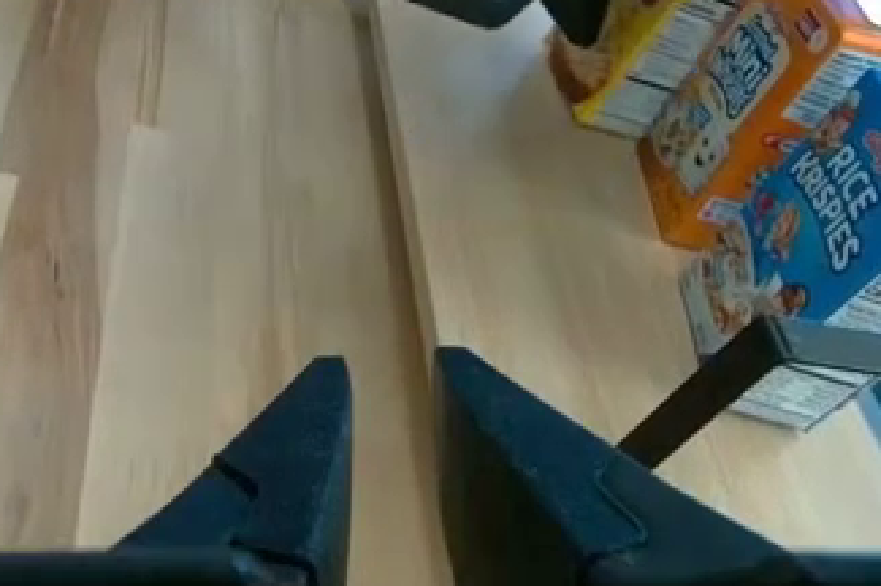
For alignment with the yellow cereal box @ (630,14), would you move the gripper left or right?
The yellow cereal box @ (630,14) lies to the gripper's right.
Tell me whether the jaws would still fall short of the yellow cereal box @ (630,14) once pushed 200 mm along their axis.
yep
